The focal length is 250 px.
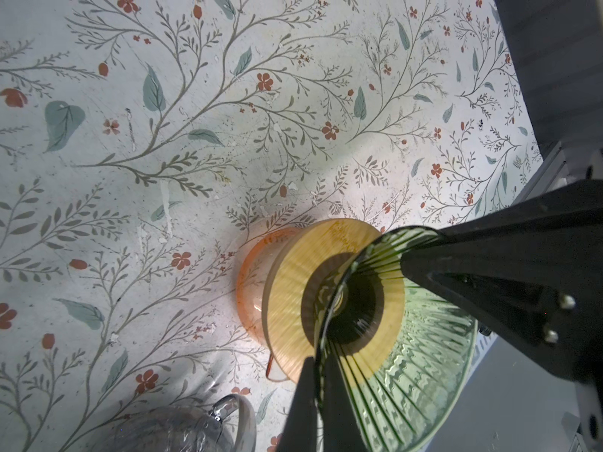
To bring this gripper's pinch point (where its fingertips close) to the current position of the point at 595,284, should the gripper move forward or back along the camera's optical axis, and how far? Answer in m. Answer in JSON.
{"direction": "back", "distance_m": 0.020}

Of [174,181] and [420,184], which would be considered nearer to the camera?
[174,181]

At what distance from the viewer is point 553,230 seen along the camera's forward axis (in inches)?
3.64

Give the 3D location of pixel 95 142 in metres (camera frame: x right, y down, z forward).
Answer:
(-0.144, -0.055, 0.189)

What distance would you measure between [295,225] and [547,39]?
536 millimetres

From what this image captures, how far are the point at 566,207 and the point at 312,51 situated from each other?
0.799ft

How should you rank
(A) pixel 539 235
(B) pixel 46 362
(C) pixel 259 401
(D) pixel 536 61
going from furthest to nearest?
(D) pixel 536 61, (C) pixel 259 401, (B) pixel 46 362, (A) pixel 539 235

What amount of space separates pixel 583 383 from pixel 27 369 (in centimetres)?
30.2

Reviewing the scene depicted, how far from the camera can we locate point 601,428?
0.079m

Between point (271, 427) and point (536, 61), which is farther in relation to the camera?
point (536, 61)

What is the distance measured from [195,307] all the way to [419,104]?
0.329 meters

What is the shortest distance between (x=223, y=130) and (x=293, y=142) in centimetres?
6.4

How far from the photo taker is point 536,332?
0.103m

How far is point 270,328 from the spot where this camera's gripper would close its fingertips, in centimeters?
4.9

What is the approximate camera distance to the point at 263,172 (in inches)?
9.29

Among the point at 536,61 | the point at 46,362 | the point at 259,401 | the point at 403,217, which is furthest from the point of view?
the point at 536,61

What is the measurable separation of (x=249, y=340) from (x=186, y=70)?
219 millimetres

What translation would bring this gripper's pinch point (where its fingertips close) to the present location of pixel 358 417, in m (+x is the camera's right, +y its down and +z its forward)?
(0.022, 0.035, 0.025)

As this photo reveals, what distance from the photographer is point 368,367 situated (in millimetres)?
142

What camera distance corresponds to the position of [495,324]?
4.38 inches

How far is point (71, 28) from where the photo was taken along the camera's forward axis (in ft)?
0.602

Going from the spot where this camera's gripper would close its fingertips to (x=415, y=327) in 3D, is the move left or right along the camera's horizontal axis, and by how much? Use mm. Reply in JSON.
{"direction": "right", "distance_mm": 62}

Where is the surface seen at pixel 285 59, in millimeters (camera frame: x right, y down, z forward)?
(-15, -148, 243)

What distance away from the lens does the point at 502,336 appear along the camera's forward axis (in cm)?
11.1

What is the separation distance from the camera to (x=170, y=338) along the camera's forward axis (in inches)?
8.20

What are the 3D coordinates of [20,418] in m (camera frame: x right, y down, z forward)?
(-0.180, 0.116, 0.176)
